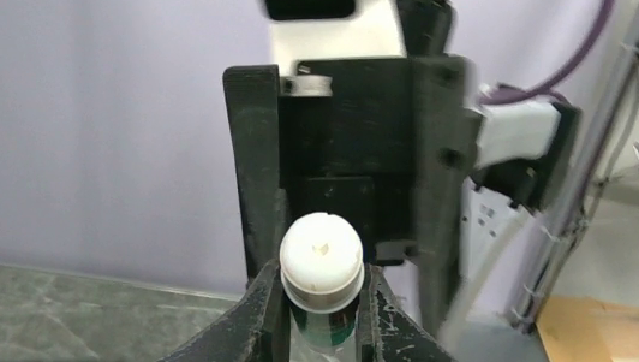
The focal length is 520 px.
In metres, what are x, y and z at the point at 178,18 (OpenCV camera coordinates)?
(-0.194, -0.223, 0.742)

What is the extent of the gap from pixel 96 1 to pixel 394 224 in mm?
651

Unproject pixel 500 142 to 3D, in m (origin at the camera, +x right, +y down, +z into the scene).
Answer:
(0.159, -0.034, 0.450)

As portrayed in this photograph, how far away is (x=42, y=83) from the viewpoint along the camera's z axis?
78.5 cm

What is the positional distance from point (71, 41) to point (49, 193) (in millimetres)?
249

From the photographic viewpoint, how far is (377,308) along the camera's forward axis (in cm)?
10.2

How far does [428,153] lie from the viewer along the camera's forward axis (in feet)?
0.68

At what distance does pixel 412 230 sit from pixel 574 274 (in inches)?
38.35

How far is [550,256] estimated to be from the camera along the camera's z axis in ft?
2.72

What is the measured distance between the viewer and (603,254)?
1.05m

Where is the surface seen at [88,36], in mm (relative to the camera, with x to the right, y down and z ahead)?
(-322, -200, 755)

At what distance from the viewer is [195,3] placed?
733mm

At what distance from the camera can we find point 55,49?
0.76m

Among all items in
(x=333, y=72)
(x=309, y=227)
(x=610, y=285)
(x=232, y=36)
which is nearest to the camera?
(x=309, y=227)

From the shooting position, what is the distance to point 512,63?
782mm

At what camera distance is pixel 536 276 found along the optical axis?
2.787 ft

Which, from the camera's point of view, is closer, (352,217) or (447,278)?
(447,278)

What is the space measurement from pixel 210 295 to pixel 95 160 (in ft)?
0.91

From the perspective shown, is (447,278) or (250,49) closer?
(447,278)

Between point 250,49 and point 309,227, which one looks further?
point 250,49

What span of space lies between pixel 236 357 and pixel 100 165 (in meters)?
0.82

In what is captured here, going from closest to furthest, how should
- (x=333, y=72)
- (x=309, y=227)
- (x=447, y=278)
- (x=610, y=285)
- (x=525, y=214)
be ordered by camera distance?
(x=309, y=227)
(x=447, y=278)
(x=333, y=72)
(x=525, y=214)
(x=610, y=285)

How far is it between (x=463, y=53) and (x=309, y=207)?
2.036ft
